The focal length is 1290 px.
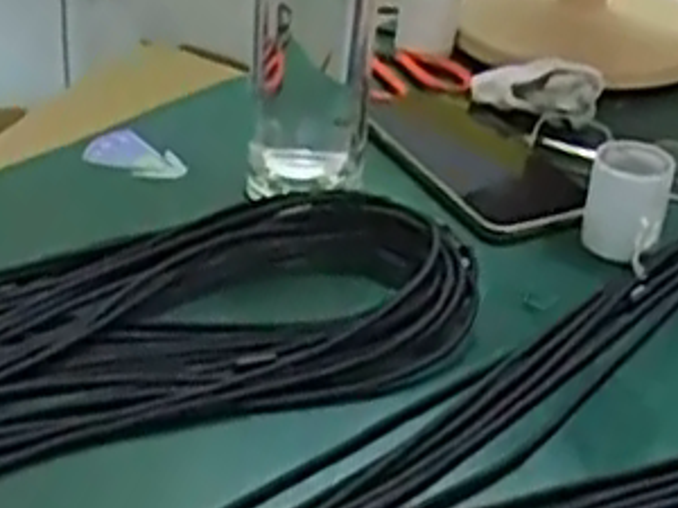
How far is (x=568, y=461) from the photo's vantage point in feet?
1.775

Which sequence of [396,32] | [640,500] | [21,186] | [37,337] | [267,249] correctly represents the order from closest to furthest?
[640,500] < [37,337] < [267,249] < [21,186] < [396,32]

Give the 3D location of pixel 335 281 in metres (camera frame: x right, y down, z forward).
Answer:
(-0.002, 0.014, 0.654)

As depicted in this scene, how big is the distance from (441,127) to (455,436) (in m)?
0.297

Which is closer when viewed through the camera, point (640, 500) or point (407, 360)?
point (640, 500)

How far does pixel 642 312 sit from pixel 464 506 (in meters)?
0.170

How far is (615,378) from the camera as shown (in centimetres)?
59.7

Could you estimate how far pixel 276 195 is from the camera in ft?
2.257

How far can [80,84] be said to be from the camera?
1.889 metres

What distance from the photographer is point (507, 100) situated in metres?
0.806

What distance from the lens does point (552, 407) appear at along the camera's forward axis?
58.6 cm

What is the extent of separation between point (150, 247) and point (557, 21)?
1.286 ft

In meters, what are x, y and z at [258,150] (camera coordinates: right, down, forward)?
(-0.044, -0.057, 0.702)

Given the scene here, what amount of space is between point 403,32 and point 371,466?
0.455 metres

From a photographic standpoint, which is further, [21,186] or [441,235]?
[21,186]

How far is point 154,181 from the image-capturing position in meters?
0.732

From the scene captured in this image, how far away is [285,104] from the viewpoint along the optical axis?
28.24 inches

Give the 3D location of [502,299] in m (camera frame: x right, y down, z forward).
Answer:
(0.080, 0.022, 0.636)

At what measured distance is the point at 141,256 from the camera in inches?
25.46

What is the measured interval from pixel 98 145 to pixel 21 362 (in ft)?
0.717

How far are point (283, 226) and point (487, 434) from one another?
156 mm

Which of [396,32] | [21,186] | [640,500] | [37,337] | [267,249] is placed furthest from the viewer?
[396,32]

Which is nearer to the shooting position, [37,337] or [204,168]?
[37,337]
